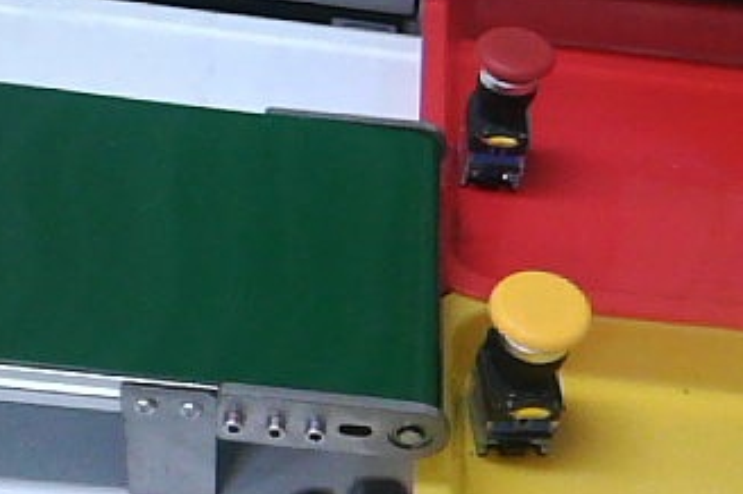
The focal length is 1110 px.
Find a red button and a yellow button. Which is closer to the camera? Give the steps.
Red button: pixel (515, 55), depth ≈ 51.8 cm
Yellow button: pixel (540, 311), depth ≈ 40.9 cm
Compare the depths: 40.9 < 51.8
Closer to the camera: yellow button
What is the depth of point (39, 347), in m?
0.387
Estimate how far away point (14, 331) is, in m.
0.390
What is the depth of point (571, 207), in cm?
55.9
